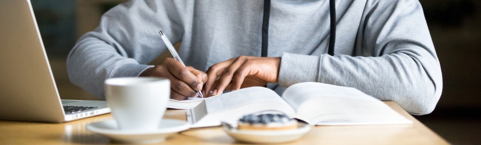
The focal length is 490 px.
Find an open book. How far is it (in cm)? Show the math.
Pixel: (297, 107)
Edge pixels: (191, 109), (410, 120)
Size in the image = sqrt((410 - 191)^2 + (120 - 109)^2) = 219 px
Actual size ≈ 33.3 cm
Depth = focal length * actual size / size in the image = 490 * 33.3 / 219 = 74.5 cm
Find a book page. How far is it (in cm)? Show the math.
Pixel: (339, 106)
Edge pixels: (282, 95), (411, 121)
Size in the image = sqrt((411 - 282)^2 + (121 - 95)^2) = 132 px
Actual size ≈ 20.1 cm
Depth = focal length * actual size / size in the image = 490 * 20.1 / 132 = 74.6 cm
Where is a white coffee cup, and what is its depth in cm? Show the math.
Pixel: (137, 101)
Edge pixels: (105, 99), (167, 103)
Size in the image = sqrt((167 - 105)^2 + (103 - 99)^2) = 62 px
Actual size ≈ 7.8 cm
Depth = focal length * actual size / size in the image = 490 * 7.8 / 62 = 61.6 cm
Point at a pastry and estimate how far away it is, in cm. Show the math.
Pixel: (266, 122)
Edge pixels: (238, 122), (297, 122)
Size in the image = 297 - 238 = 59 px
Actual size ≈ 7.5 cm
Depth = focal length * actual size / size in the image = 490 * 7.5 / 59 = 62.3 cm
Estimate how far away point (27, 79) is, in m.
0.758
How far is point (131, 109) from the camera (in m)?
0.624
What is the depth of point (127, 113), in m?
0.629
